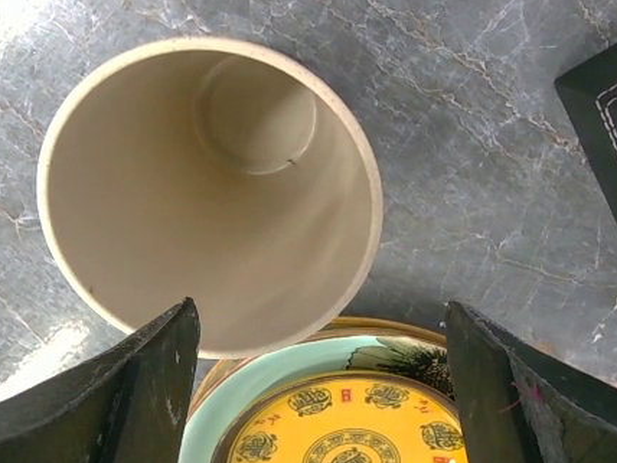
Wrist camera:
Is the pale green plate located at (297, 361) less than 10 cm from where the fingers end? (Y/N) N.
hmm, the beige cup... left of my hand or right? Left.
how far in front of the tool tip is the beige cup, along the approach About 10.2 cm.
